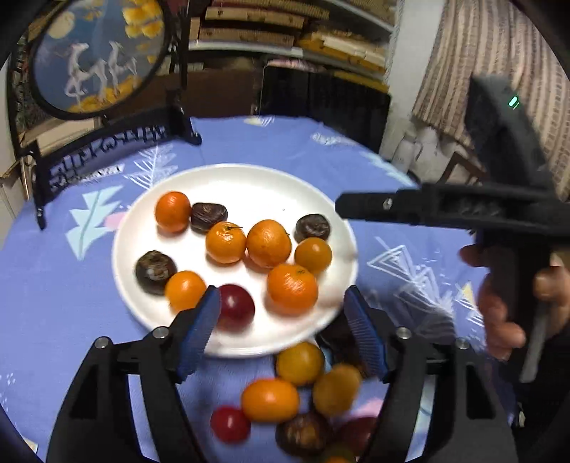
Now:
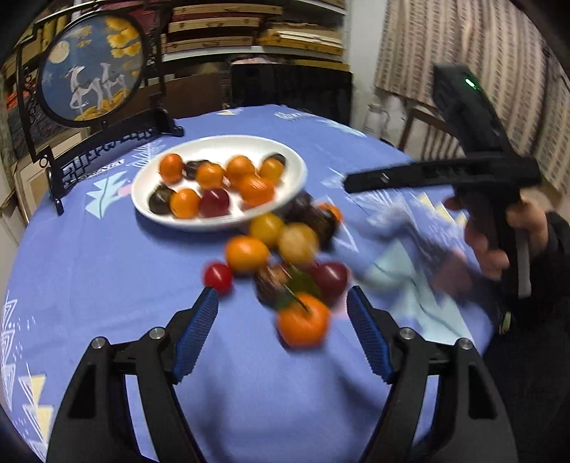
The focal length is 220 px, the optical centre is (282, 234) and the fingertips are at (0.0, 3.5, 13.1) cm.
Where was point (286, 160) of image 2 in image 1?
[329, 230]
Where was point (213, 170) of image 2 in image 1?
[230, 239]
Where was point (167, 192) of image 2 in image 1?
[163, 267]
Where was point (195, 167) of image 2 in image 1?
[205, 218]
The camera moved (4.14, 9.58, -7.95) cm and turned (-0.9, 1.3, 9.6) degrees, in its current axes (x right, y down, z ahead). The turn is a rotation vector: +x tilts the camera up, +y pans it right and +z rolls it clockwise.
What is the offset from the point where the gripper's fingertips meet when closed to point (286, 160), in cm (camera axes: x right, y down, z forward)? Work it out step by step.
Match in image 1: (329, 230)
Lens distortion: small
Without the rotation = (329, 230) rotated by (0.9, -1.3, -9.6) degrees = (322, 219)
Shift in y = 219 - 160 = 59 px
Pixels from centre = 219 - 234 = -15 px
Depth = (focal length * move down - pixels from centre * move ahead) / shift = (220 * 9.58 - (-15) * (-7.95)) / 59 = (2107.6 - 119.25) / 59 = 1988.35 / 59 = 33.7 cm
Right of the camera: about 0.6 cm
Down from the camera: about -11.9 cm
Offset = (right, down, depth) - fingertips = (0.6, -11.9, 33.7) - (0.0, 3.5, 13.1) = (0.6, -15.4, 20.6) cm
Is that point where the fingertips would close? no
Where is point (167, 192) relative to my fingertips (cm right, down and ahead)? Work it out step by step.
Match in image 1: (163, 267)
Lens distortion: too large to triangulate
Depth: about 24.4 cm
Right of the camera: about -14.3 cm
Down from the camera: about -5.3 cm
Offset = (right, down, depth) - fingertips = (-14.3, -5.3, 24.4) - (0.0, 3.5, 13.1) = (-14.3, -8.8, 11.3) cm
Is that point where the fingertips would close? no
